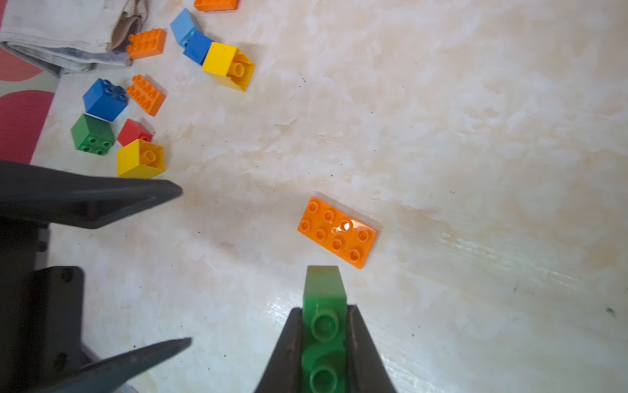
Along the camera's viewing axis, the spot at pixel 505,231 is 0.168 metres out.
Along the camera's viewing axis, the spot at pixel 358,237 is 0.197 metres out.
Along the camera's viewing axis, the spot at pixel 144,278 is 0.298 metres out.
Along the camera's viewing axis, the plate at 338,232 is 0.206 metres out.
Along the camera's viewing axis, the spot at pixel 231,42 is 0.299 metres out.
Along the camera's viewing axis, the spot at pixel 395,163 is 0.203 metres out.
